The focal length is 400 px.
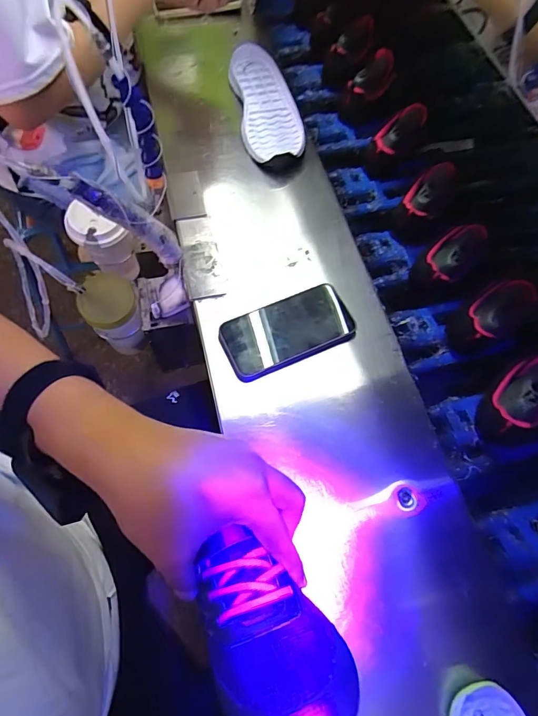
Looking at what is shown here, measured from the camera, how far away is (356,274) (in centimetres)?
56.4

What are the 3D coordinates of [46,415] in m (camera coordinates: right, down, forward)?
(-0.139, 0.036, 0.249)

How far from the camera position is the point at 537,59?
0.701 meters

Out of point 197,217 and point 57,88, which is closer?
point 57,88

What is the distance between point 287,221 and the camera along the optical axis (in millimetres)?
583

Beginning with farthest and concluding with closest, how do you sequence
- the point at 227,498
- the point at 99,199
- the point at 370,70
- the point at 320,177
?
the point at 370,70 → the point at 320,177 → the point at 99,199 → the point at 227,498

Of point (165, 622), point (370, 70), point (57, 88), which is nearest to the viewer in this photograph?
point (57, 88)

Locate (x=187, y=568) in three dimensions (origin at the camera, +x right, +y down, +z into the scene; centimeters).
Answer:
(-5.3, 13.6, 26.0)

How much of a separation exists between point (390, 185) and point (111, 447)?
63.7 centimetres

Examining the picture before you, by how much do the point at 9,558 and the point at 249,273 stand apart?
39.7 centimetres

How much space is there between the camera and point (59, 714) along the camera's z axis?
0.913 ft

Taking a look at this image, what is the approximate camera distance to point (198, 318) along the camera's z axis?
0.534 meters

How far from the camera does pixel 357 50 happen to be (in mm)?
736

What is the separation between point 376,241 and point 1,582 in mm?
605

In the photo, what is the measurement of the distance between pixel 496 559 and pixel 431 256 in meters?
0.391

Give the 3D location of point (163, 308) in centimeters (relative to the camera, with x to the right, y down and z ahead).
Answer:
(-14.5, -6.9, 55.3)

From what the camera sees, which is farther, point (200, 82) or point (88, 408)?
point (200, 82)

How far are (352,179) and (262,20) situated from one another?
0.539 m

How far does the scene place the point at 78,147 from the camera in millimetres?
691

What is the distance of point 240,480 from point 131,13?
72.6 cm

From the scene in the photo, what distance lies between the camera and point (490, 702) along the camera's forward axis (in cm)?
36.0

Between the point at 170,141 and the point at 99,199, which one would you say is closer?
the point at 99,199

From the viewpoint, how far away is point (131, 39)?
0.677 meters
